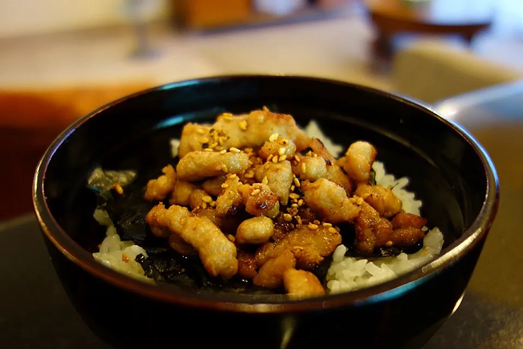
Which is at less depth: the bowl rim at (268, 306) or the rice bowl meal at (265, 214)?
The bowl rim

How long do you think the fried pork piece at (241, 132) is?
4.4 cm

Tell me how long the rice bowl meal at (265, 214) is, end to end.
11.3 cm

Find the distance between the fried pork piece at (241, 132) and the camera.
24.9 cm

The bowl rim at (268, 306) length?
11.6 cm

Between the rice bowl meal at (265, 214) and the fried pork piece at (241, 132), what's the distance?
4.2 cm

